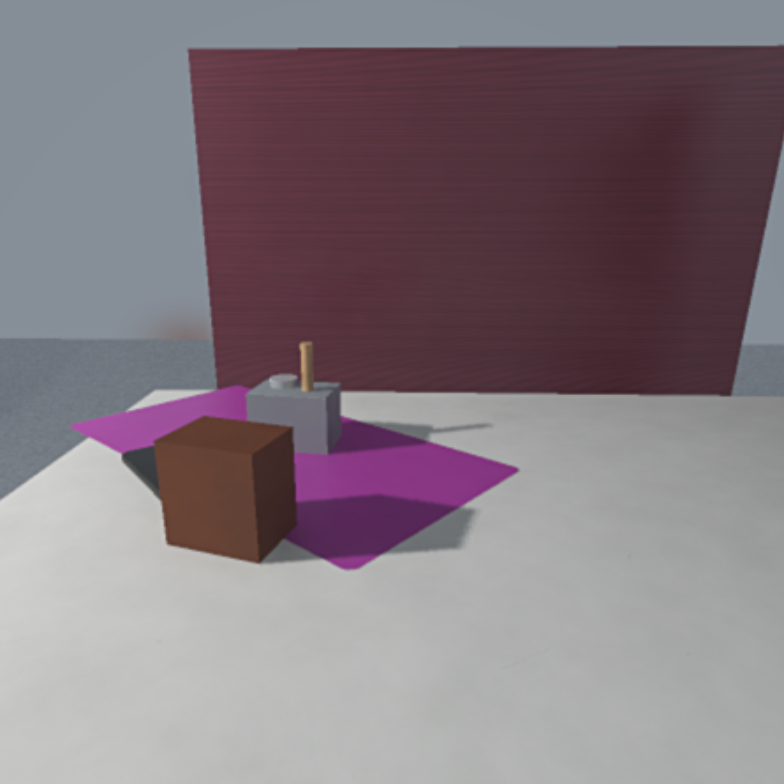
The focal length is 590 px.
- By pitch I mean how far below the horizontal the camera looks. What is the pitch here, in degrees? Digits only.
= 16
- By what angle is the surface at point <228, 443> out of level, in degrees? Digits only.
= 2
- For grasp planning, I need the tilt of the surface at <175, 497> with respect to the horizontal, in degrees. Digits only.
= 90
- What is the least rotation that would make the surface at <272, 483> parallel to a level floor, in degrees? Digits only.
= 90
